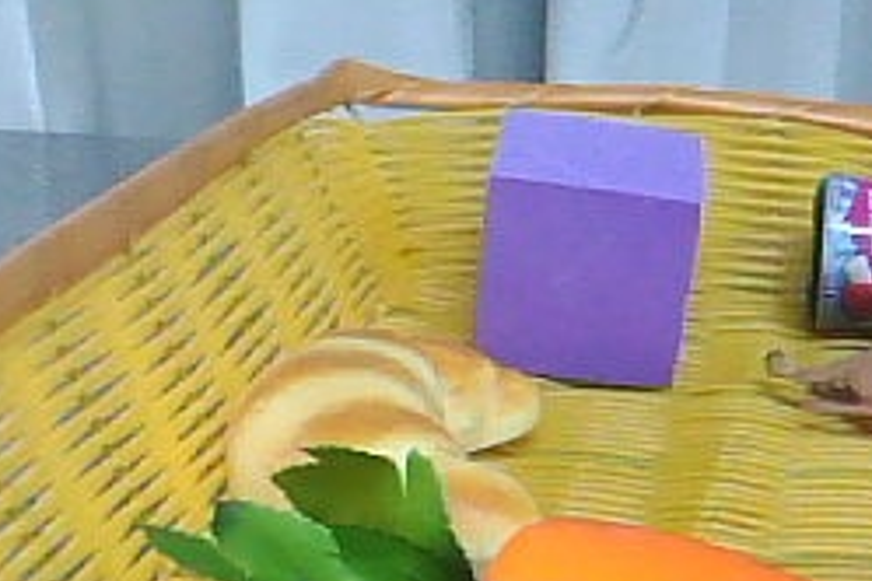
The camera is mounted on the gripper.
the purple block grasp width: 58 mm
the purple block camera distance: 464 mm
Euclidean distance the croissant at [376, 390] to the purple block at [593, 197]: 114 mm
